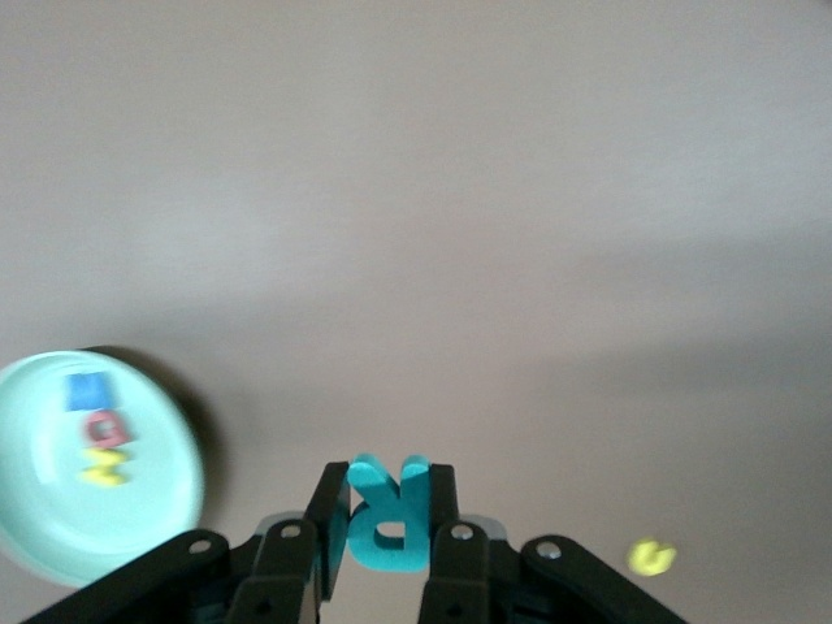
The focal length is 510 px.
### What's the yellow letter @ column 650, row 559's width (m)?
0.035 m

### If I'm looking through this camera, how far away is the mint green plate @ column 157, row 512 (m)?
0.418 m

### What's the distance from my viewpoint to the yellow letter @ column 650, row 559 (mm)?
380 mm

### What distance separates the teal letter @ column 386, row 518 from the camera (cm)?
14.7 cm

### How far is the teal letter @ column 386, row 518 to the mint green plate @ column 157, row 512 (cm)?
35.8 cm

